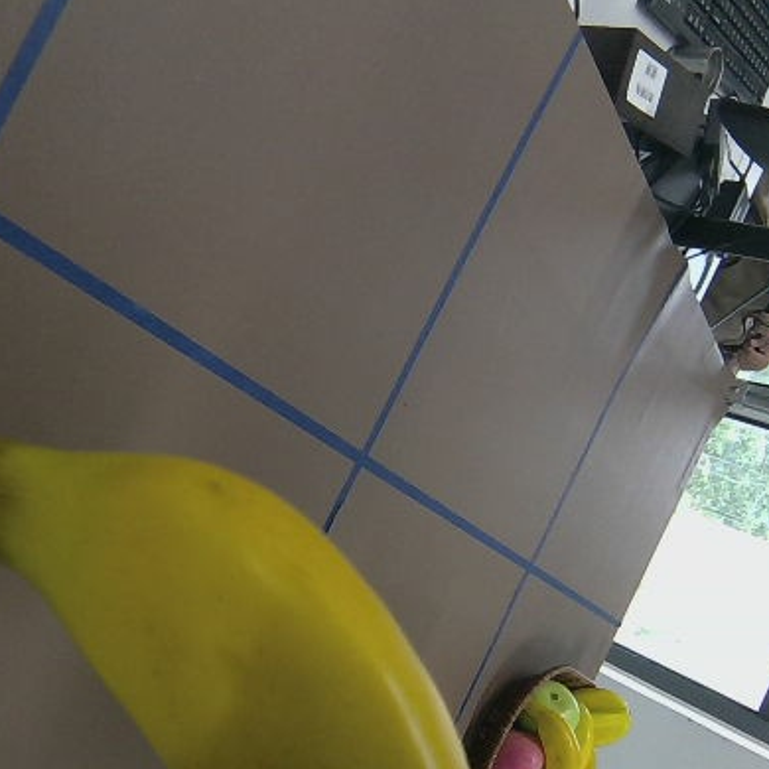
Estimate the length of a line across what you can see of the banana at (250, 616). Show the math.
Physical size ~ 4.7 cm
Endpoints: (137, 720), (331, 544)
Apparent size = sqrt((331 - 137)**2 + (720 - 544)**2) = 262 px
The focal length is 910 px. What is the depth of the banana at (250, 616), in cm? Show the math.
Distance = focal length * physical size / apparent size = 910 * 4.7 / 262 = 16.3 cm
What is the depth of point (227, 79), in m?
0.509
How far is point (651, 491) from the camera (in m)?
1.254
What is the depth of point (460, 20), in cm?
63.7
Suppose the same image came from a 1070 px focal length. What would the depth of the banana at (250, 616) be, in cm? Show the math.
Distance = focal length * physical size / apparent size = 1070 * 4.7 / 262 = 19.2 cm
